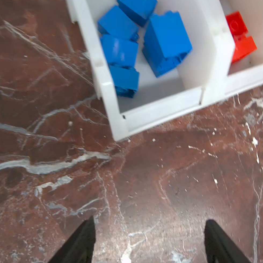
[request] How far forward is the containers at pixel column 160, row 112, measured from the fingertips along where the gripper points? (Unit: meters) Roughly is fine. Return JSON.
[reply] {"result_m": 0.11}
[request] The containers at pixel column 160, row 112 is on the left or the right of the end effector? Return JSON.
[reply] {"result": "right"}
